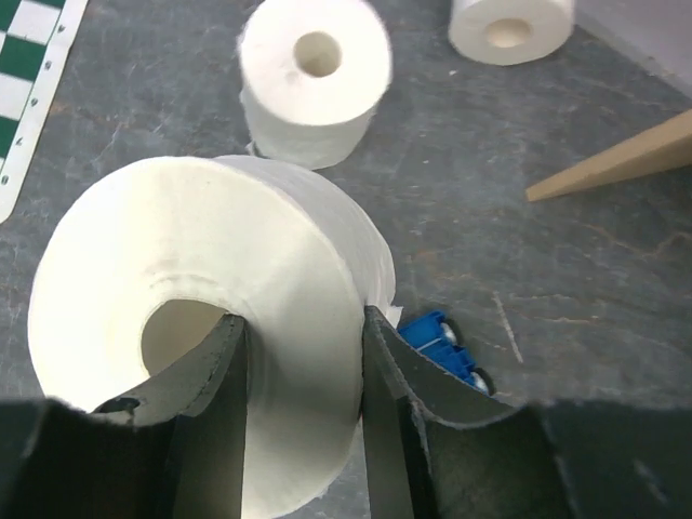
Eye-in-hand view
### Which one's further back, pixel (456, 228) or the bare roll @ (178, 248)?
Pixel (456, 228).

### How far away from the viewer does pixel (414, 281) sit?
437 mm.

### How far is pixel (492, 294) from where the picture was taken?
448 mm.

